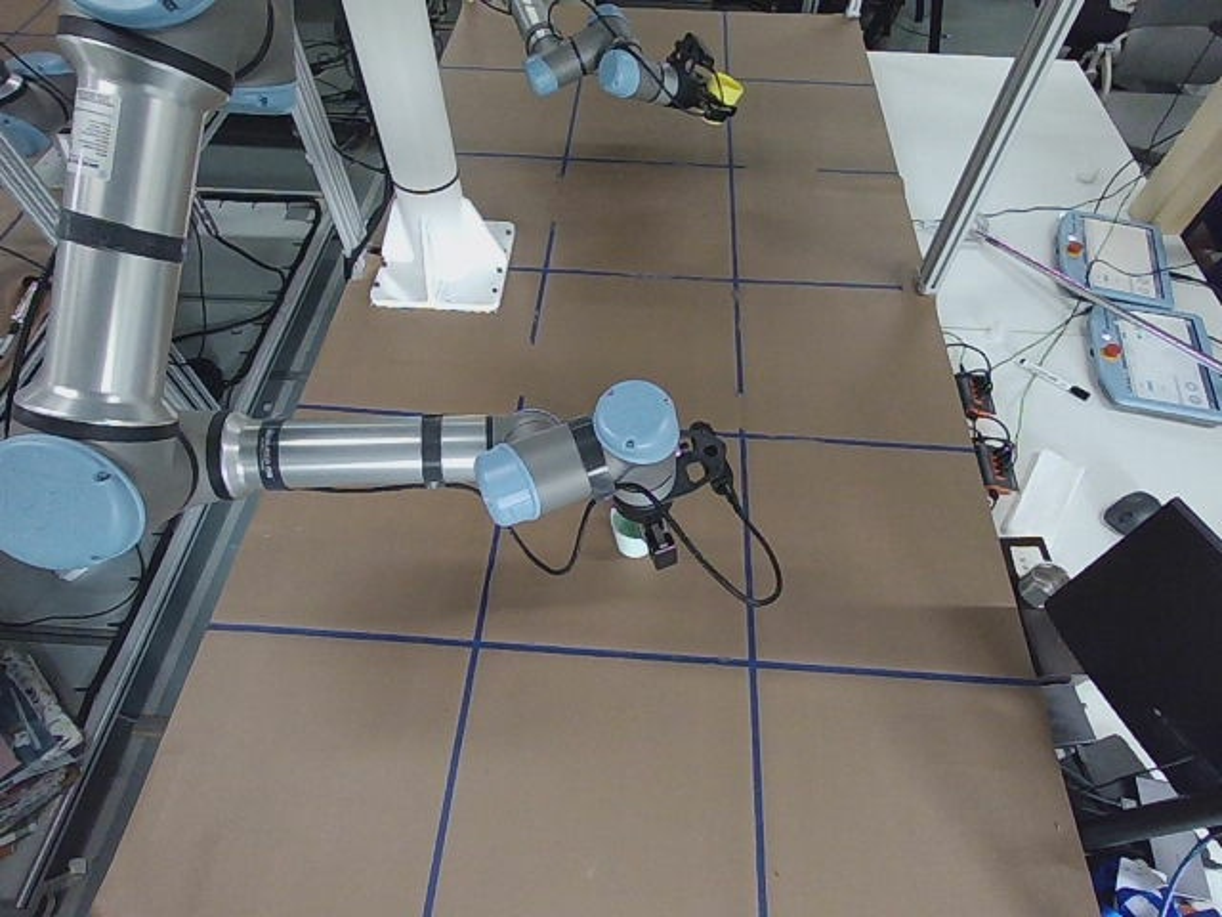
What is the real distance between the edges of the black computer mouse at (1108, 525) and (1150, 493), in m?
0.12
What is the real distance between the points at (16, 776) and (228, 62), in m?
1.64
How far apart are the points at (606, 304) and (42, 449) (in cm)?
102.3
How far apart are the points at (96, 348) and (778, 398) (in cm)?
102.3
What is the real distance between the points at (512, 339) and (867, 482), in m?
0.70
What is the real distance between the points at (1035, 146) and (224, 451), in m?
2.15
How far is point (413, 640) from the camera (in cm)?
102.5
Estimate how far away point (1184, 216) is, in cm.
168.5
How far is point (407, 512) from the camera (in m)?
1.15
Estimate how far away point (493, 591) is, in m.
1.07
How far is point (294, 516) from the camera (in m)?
1.14
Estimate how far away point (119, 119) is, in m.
0.53
